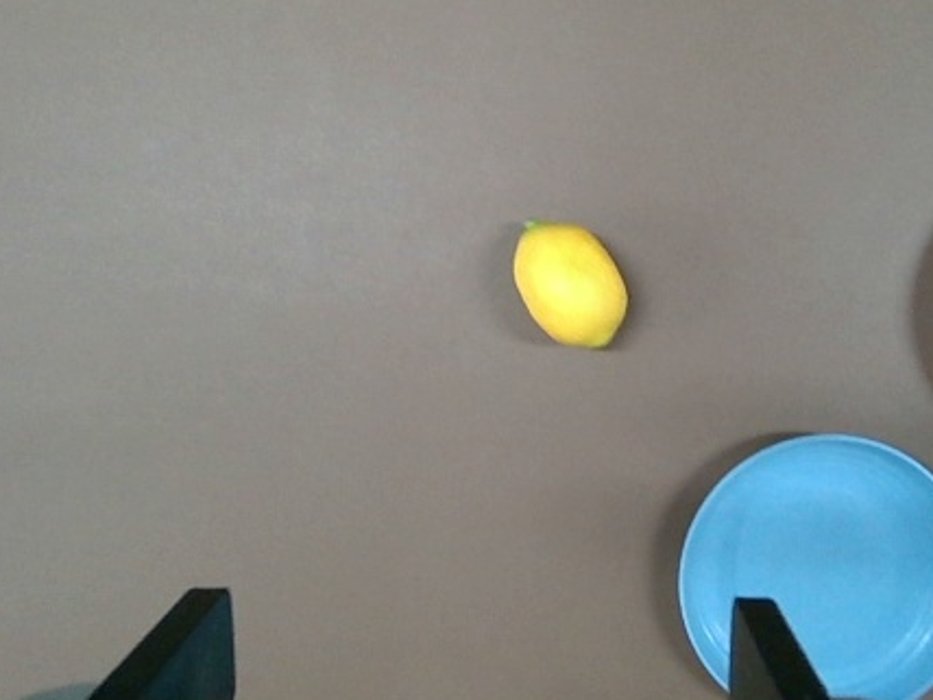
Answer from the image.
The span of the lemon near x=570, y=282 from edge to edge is 67 mm.
